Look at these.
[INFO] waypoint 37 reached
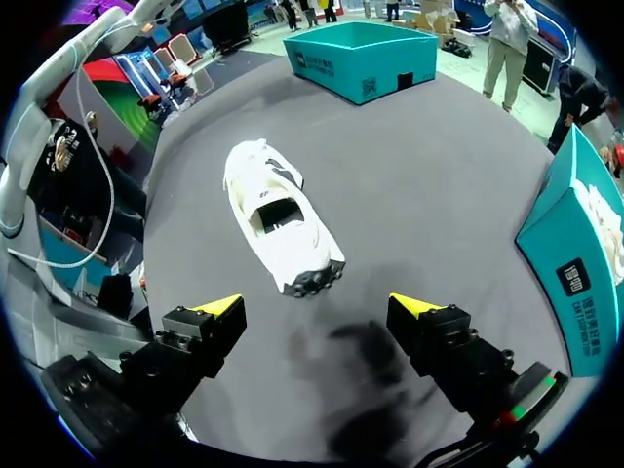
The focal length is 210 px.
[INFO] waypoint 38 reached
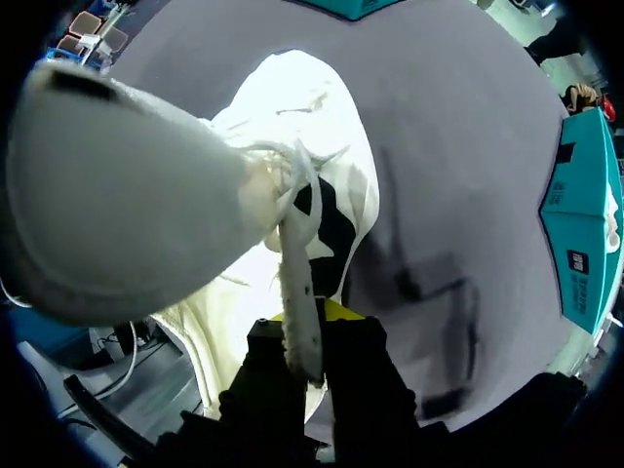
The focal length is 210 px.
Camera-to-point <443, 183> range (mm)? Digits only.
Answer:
201
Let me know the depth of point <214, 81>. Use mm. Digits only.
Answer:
220
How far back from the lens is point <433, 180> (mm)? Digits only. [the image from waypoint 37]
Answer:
282
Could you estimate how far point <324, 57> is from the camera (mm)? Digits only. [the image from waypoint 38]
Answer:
201
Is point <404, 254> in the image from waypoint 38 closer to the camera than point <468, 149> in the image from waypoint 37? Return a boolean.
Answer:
true
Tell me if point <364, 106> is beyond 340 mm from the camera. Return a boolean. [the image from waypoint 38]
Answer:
false
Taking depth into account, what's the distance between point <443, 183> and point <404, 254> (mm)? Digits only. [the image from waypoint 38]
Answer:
94
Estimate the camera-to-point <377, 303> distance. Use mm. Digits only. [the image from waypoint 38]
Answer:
221
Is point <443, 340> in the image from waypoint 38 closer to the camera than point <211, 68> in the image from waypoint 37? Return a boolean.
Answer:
true
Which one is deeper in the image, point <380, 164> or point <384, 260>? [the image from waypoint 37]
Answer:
point <380, 164>
